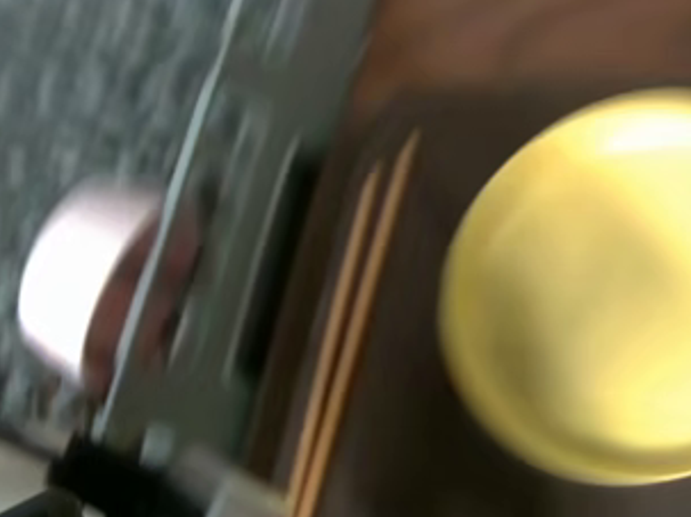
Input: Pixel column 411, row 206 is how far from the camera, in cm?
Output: Approximately 43cm.
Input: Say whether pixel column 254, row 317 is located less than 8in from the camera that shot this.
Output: No.
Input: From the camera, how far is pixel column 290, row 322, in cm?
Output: Approximately 45cm.
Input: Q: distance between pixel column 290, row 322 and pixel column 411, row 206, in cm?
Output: Approximately 10cm.
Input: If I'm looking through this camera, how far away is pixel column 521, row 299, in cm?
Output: Approximately 38cm.
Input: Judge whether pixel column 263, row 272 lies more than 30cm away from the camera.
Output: Yes.
